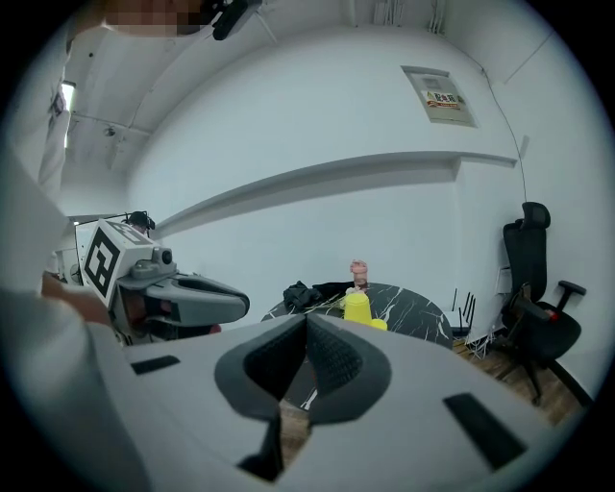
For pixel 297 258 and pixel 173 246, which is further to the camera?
pixel 173 246

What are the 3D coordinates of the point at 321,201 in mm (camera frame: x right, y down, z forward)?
(100, -285, 939)

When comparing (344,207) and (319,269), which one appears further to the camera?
(319,269)

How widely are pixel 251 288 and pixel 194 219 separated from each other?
0.95 m

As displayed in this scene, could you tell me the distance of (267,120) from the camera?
31.41 inches

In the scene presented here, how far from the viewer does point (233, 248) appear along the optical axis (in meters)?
1.18

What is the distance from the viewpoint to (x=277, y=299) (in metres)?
1.12

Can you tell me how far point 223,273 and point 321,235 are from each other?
98.6 centimetres

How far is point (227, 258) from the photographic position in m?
1.21

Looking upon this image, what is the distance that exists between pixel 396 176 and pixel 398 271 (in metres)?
0.62

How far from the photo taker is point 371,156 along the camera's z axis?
0.69m

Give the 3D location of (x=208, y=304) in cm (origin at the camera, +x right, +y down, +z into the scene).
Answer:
(-8.3, 5.1, 10.4)

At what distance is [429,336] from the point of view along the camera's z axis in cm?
34.3

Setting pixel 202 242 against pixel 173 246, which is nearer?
pixel 202 242

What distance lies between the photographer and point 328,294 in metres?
0.78

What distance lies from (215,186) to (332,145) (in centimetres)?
88.8

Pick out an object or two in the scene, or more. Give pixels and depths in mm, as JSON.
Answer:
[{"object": "yellow cup", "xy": [356, 307], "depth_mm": 280}]

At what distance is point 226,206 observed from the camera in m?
1.15
